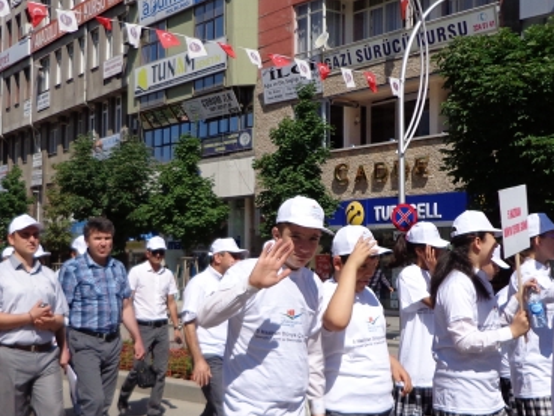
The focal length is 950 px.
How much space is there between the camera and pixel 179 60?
122 feet

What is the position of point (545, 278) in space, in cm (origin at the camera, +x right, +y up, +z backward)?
(186, -49, -655)

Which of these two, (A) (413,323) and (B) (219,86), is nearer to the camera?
(A) (413,323)

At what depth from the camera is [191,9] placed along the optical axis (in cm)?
3606

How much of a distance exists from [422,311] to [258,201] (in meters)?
20.5

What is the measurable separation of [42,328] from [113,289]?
0.90 metres

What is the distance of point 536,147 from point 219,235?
16181 millimetres

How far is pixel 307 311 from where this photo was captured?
4.34 m

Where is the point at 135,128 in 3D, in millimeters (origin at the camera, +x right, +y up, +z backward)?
(-6081, 3426, -41378)

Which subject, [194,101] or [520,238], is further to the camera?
[194,101]

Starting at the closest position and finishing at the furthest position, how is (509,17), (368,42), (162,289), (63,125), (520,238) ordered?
(520,238)
(162,289)
(509,17)
(368,42)
(63,125)

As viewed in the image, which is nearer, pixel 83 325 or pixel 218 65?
pixel 83 325

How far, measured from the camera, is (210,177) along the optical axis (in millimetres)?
33995

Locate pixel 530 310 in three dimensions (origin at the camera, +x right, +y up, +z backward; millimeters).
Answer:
(1401, -564, -5226)

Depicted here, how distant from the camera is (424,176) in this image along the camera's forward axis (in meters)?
26.2

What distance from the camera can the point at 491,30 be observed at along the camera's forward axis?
2421 cm

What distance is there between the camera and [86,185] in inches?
1289

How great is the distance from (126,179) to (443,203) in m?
11.8

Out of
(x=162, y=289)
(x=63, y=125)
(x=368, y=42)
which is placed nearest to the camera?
(x=162, y=289)

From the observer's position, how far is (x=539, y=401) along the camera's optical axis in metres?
5.81

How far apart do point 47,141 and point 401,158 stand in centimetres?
3700

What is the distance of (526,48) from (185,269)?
17239 mm

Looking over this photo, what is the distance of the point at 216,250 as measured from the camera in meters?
8.30
